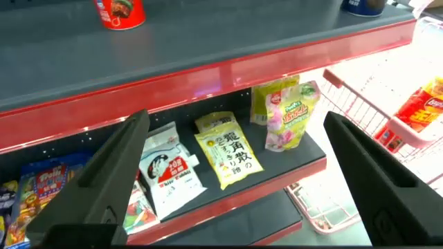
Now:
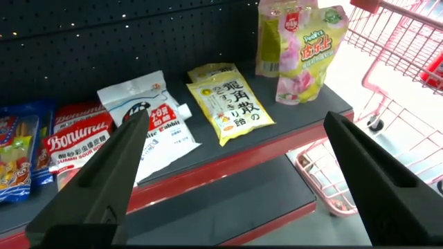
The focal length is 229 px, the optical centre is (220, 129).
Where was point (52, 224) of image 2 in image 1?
on the gripper
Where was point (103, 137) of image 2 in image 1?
[135, 185]
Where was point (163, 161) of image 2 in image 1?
[179, 203]
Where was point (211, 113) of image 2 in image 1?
[214, 162]
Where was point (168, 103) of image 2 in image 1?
[181, 155]
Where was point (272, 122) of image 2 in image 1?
[261, 169]
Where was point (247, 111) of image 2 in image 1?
[242, 160]
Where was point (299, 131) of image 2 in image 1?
[282, 176]
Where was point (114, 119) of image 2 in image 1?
[140, 169]
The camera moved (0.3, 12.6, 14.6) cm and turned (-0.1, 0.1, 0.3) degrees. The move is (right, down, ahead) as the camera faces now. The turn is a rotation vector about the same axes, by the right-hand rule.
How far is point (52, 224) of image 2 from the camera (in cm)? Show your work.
In image 1: it moves with the camera, so can't triangulate
Depth by eye ≈ 6.4 cm
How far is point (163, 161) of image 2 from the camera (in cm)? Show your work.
In image 1: (179, 203)
Lens distortion: small
With the camera's turn undone = (179, 203) rotated by (0.1, -0.1, -0.3) degrees = (179, 203)
Shift in y = 203 − 161 = 42 px
Pixels from centre = 203 − 129 = 74 px
Depth = (focal length × move down − pixels from centre × move ahead) / shift = (229 × 12.6 − 74 × 14.6) / 42 = (2885.4 − 1080.4) / 42 = 1805 / 42 = 43.0 cm
